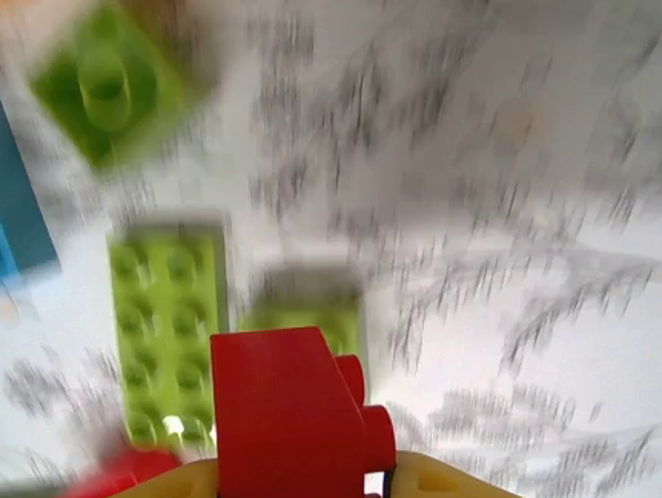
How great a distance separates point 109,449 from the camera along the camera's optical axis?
0.619 ft

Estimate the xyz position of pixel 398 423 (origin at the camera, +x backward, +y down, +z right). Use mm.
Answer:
(-172, 50, 19)

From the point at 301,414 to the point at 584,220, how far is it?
0.10 m

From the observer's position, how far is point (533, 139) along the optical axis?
15.2 cm

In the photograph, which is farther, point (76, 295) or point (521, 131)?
point (76, 295)

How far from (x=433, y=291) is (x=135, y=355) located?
3.38 inches

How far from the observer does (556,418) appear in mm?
165

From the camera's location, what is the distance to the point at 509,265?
0.16 m

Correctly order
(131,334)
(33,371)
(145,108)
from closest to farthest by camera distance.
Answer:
(145,108) < (131,334) < (33,371)

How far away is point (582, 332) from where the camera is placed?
15.9cm

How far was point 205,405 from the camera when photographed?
0.549 ft

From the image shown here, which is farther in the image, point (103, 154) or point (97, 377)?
point (97, 377)

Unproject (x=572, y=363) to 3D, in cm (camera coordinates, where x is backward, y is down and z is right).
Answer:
(-16.1, 3.0, 6.3)

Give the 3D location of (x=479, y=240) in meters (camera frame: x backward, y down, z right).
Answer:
(-0.158, -0.002, 0.038)

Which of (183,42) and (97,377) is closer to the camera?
(183,42)

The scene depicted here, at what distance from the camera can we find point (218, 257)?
0.538 feet

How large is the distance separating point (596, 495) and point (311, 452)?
0.12m

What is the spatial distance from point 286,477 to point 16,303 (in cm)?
14.1

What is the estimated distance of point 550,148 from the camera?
152 mm

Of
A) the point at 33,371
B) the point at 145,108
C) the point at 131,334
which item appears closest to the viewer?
the point at 145,108

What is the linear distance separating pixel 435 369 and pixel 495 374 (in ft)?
0.05

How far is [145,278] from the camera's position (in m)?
0.16

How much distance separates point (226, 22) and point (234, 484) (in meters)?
0.12
